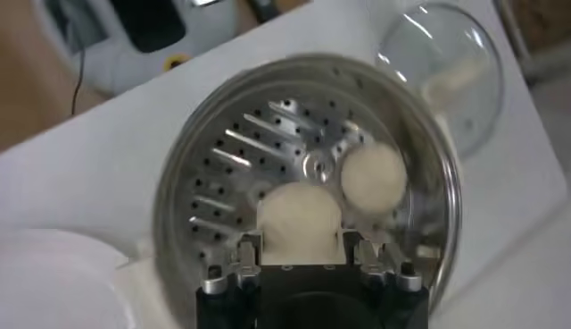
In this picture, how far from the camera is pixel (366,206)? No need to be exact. Roughly 32 cm
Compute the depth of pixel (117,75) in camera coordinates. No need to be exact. Roughly 89 cm
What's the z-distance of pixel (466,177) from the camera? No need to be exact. Roughly 57 cm
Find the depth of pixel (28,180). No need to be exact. Roughly 39 cm
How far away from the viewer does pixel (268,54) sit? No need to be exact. Roughly 47 cm
